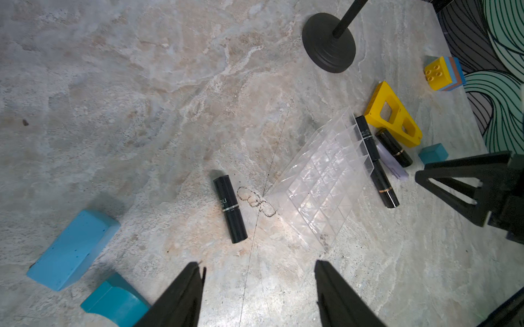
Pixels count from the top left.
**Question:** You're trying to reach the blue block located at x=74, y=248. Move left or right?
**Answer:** Left, no doubt.

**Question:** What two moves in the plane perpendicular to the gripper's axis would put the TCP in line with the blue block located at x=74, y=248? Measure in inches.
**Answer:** It's 6.3in left and 1.7in down in the gripper's frame.

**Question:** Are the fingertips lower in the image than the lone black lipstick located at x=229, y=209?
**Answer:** Yes.

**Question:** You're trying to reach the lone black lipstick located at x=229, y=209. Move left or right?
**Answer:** Left, no doubt.

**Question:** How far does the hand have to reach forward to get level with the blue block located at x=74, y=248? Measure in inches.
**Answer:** The blue block located at x=74, y=248: 2.0in.

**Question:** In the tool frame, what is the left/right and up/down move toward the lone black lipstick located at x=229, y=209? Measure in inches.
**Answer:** Move the gripper 1.3in left and 2.1in down.

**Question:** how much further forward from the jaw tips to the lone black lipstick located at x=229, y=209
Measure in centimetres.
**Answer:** Around 11.0cm forward.

